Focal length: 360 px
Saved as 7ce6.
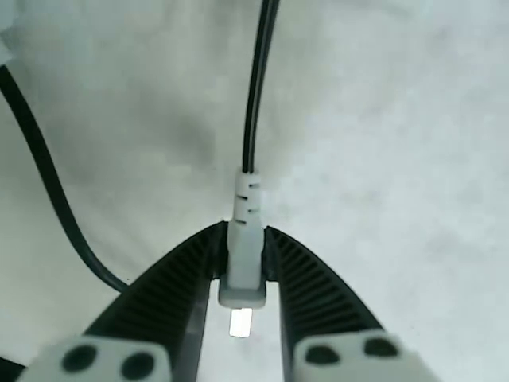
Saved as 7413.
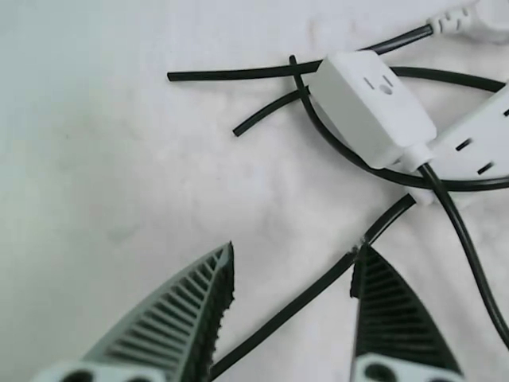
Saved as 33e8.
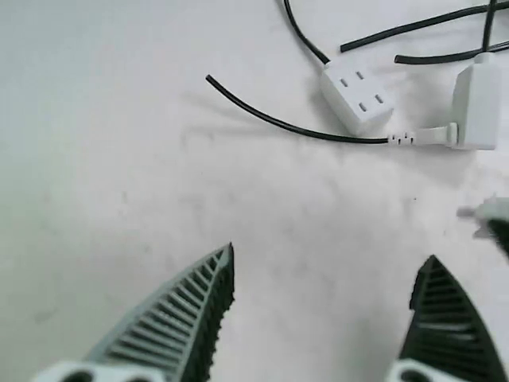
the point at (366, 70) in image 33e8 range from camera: 23.5 cm
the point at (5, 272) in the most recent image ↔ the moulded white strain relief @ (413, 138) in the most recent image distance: 27.6 cm
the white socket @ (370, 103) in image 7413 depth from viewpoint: 13.3 cm
